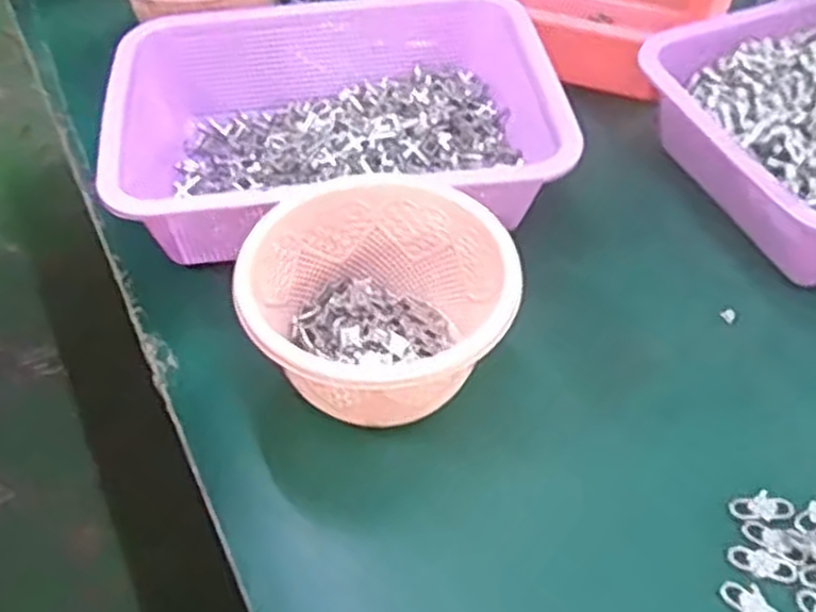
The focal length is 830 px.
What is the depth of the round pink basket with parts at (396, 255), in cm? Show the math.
Endpoints: (232, 301), (522, 301)
Actual span ≈ 16.8 cm
Span in pixels = 522 − 232 = 290 px
Depth = focal length × actual span ÷ span in pixels = 830 × 16.8 ÷ 290 = 48.1 cm
